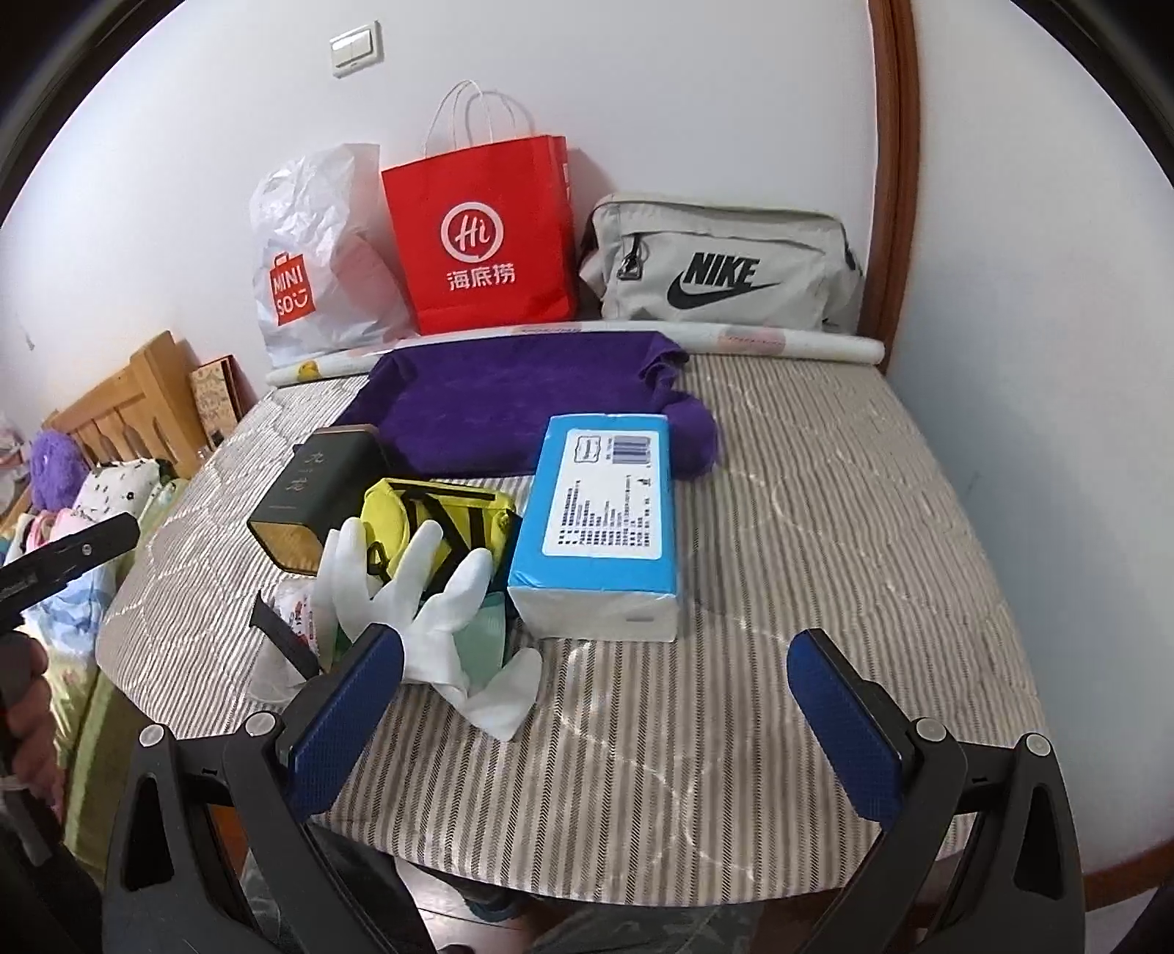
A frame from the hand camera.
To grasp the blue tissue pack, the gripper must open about 3.4 inches.
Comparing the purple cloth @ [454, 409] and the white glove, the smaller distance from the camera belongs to the white glove.
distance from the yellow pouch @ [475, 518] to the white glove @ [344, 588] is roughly 4.0 inches
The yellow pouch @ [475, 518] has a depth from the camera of 11.4 inches.
